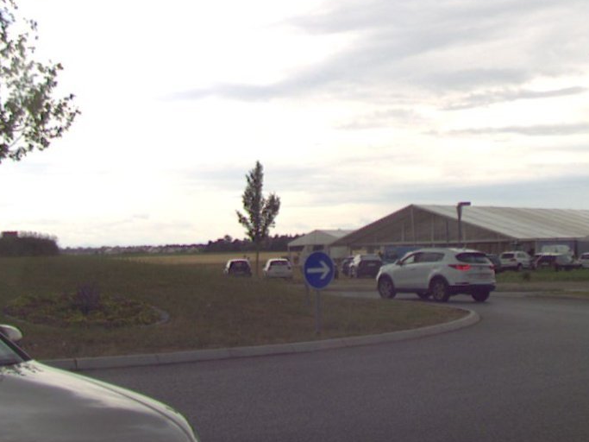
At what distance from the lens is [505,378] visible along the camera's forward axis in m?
9.43

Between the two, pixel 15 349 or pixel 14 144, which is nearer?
pixel 15 349

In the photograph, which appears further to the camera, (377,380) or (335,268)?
(335,268)

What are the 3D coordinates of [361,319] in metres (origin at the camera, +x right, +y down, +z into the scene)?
(1.22, 1.75, 15.73)

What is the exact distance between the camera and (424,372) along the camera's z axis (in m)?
9.91

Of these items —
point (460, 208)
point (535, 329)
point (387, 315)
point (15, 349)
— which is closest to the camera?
point (15, 349)

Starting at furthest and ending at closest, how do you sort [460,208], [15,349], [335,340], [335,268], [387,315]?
1. [460,208]
2. [387,315]
3. [335,268]
4. [335,340]
5. [15,349]

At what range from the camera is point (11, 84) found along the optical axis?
2090 centimetres

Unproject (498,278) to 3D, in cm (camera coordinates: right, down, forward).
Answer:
(608, 168, 2591)

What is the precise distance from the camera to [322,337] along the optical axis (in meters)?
13.2

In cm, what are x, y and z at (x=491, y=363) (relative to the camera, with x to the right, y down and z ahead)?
(238, 170, 1054)

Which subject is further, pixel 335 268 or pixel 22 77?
pixel 22 77

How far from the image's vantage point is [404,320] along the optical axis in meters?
16.0

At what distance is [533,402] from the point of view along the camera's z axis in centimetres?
790

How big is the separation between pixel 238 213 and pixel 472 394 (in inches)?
1303

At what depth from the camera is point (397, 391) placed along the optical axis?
851cm

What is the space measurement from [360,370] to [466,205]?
91.4 feet

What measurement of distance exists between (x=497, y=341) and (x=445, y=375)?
3927 millimetres

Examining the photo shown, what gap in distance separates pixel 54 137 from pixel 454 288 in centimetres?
1248

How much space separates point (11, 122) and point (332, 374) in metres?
13.2

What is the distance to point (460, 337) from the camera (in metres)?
13.9

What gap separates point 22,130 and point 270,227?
69.4ft

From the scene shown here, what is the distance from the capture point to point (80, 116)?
19.7 metres
